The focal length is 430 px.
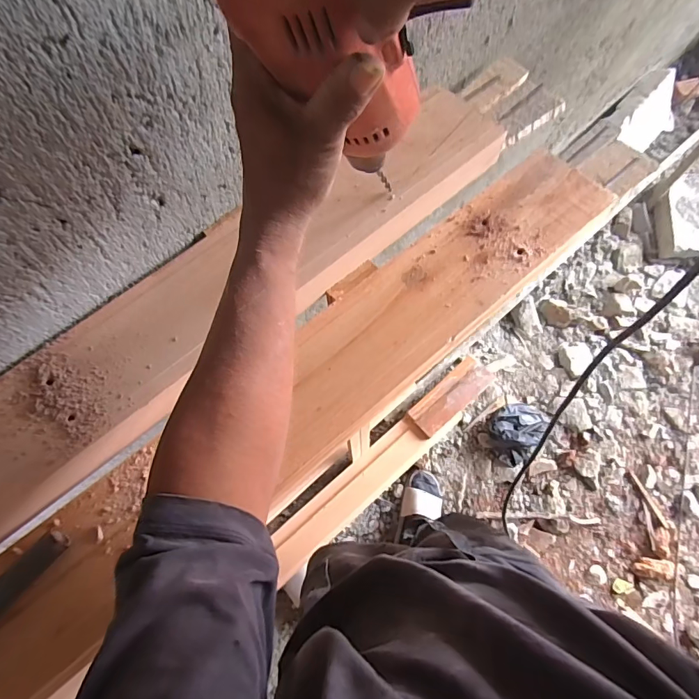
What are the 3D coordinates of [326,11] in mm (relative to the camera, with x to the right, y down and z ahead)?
(-10, -144, 187)

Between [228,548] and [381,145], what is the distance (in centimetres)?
26.7

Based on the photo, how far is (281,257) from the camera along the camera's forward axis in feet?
0.892

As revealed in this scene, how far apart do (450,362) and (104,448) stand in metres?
1.083

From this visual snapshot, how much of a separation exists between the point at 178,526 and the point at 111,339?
0.215 m

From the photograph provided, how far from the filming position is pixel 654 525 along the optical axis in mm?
1254

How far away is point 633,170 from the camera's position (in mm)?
560

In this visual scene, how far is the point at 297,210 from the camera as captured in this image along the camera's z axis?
0.264 meters

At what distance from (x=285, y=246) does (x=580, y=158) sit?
50.0 cm

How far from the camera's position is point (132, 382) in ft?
1.205

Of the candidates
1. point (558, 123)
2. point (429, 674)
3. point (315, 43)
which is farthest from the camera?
point (558, 123)

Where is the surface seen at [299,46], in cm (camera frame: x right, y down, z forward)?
(-2.4, -13.9, 20.0)

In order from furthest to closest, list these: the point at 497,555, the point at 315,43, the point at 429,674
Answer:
the point at 497,555 > the point at 429,674 > the point at 315,43

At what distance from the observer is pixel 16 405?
36.2cm

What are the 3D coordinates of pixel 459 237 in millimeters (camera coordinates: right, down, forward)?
(118, -121, 473)

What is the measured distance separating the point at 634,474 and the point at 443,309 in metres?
1.203

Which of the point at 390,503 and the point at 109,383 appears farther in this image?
the point at 390,503

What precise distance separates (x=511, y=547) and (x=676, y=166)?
150.0 centimetres

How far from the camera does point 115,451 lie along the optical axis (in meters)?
0.372

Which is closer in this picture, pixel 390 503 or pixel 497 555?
pixel 497 555

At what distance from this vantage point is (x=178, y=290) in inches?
15.88

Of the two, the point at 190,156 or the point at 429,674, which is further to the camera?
the point at 190,156

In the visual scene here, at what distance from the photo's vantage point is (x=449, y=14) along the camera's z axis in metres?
0.459
